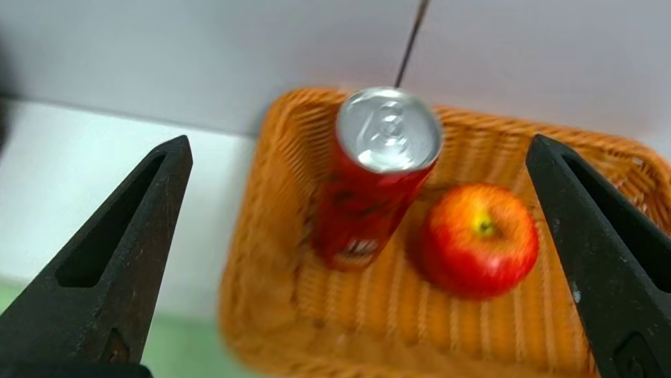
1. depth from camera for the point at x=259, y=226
28.9 cm.
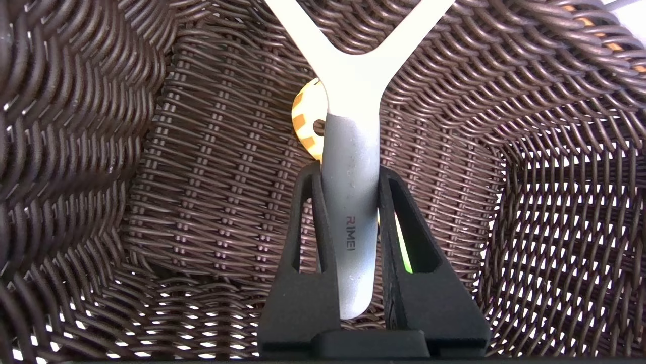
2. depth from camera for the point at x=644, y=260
17.2 cm.
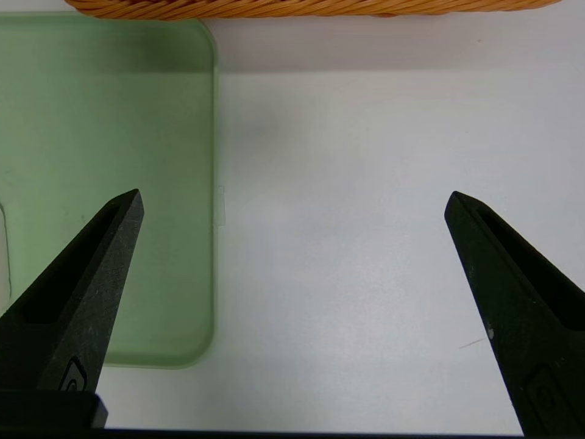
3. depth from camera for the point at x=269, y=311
31.0 cm.
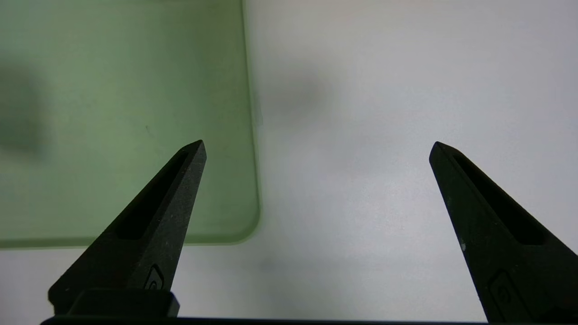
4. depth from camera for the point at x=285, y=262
29.1 cm.
